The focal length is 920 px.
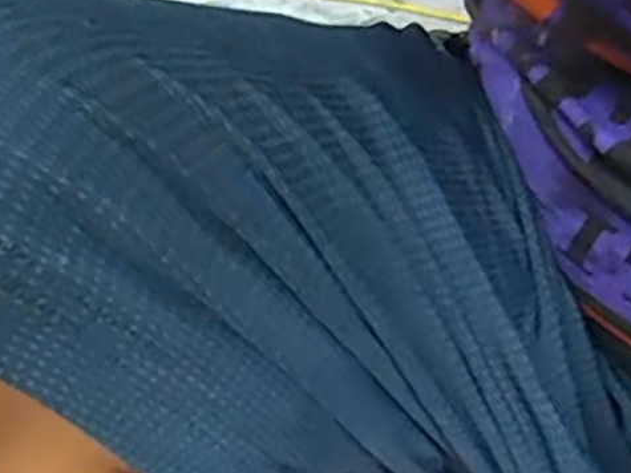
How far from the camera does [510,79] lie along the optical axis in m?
0.356

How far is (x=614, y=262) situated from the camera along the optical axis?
326 mm

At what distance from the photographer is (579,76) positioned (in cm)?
32.3

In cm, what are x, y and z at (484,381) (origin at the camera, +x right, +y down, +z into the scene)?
(4.6, 4.0, 26.9)

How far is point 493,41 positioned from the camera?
0.362 metres

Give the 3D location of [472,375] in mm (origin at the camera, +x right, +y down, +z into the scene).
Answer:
(43, 38, 267)

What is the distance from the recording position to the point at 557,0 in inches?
10.93

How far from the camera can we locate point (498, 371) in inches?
10.67

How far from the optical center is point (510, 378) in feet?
0.896

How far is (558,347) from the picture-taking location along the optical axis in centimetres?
32.7

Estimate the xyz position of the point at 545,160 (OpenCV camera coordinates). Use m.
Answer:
(0.080, -0.028, 0.336)

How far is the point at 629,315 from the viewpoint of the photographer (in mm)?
335
